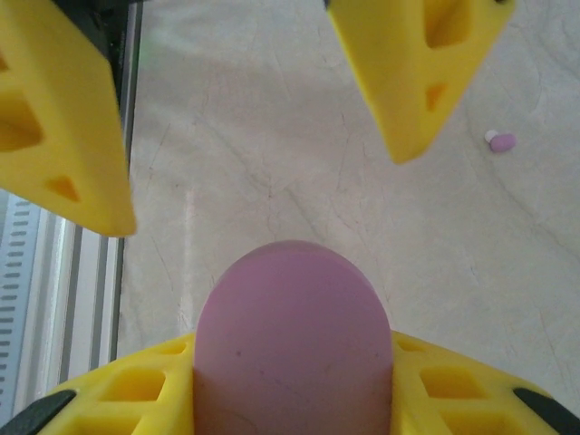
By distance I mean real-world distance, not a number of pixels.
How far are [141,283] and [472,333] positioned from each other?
30.6cm

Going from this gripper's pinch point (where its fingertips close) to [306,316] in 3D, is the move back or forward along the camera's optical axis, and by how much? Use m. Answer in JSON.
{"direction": "back", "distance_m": 0.025}

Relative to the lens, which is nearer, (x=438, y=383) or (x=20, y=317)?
(x=438, y=383)

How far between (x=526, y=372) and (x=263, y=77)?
37.4 cm

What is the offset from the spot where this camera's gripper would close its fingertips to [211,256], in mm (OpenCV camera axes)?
(-73, 1, 253)

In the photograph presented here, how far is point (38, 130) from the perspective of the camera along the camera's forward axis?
0.227ft

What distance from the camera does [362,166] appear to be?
35.3 cm

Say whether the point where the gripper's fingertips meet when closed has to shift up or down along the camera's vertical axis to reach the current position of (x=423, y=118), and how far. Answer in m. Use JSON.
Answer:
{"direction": "up", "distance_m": 0.058}

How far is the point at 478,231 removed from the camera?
326 millimetres

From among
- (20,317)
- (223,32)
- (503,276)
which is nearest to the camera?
(503,276)

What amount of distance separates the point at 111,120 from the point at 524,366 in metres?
0.352

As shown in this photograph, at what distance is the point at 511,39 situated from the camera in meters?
0.371

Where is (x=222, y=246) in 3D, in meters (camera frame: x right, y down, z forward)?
(-0.062, 0.027, 0.347)

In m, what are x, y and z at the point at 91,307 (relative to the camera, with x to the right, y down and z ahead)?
(-0.190, 0.087, 0.345)

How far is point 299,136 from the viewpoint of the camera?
0.368 metres

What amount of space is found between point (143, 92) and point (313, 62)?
0.194m

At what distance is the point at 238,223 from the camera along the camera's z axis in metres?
0.351

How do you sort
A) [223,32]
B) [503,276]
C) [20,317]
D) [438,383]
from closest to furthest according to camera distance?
[438,383] < [503,276] < [20,317] < [223,32]

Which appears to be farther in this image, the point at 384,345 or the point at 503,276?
the point at 503,276

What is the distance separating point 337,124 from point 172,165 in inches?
6.99

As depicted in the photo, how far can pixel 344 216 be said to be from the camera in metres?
0.342

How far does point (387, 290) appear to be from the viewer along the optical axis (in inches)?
12.65

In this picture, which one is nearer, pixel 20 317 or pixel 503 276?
pixel 503 276

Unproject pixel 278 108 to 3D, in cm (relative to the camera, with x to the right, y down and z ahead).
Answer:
(-0.8, -11.8, 37.9)

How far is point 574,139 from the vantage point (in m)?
0.338

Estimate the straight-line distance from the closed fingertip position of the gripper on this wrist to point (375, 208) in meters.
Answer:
0.266

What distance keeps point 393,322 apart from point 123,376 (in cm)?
28.4
